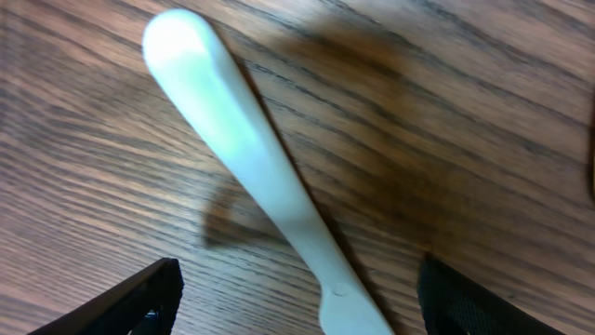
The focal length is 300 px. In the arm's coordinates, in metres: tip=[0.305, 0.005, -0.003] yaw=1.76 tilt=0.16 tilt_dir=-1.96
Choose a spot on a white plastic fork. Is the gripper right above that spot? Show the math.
White plastic fork: at (191, 64)
Going straight down, the gripper lands at: (297, 259)
Offset right in the image ≈ -0.030 m
Offset up in the image ≈ 0.063 m
Image right, in the arm's axes = (cos(yaw), sin(yaw)) = (cos(1.76), sin(1.76)) = (-0.188, 0.982)
Image up, in the arm's axes = (-sin(yaw), cos(yaw)) = (-0.982, -0.188)
Move = offset right × image right + offset up × image up = -0.030 × (-0.188, 0.982) + 0.063 × (-0.982, -0.188) = (-0.056, -0.041) m
Target = tip + move = (0.305, 0.005) + (-0.056, -0.041) = (0.249, -0.036) m
Length of the move = √((-0.056)² + (-0.041)²) = 0.069 m
Lined up (within 0.02 m)? 0.069 ≥ 0.02, so no
